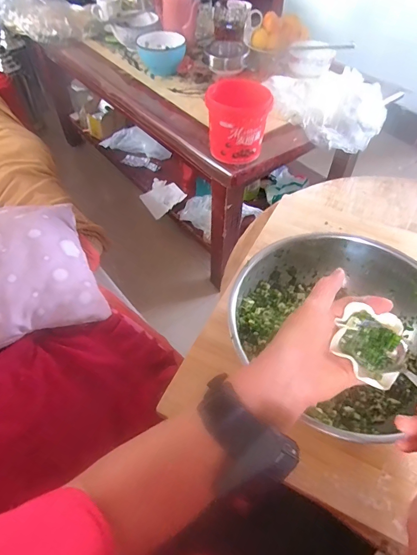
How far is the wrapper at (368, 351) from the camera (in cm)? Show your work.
Endpoints: (367, 304), (367, 384)
Physical size ≈ 7.6 cm
Apparent size = 384 − 304 = 80 px
Focal length ≈ 360 px
Distance from the camera = focal length × physical size ÷ apparent size = 360 × 7.6 ÷ 80 = 34.2 cm
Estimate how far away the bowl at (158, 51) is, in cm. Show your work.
Endpoints: (136, 49), (186, 49)
Physical size ≈ 14.7 cm
Apparent size = 186 − 136 = 50 px
Distance from the camera = focal length × physical size ÷ apparent size = 360 × 14.7 ÷ 50 = 105.8 cm
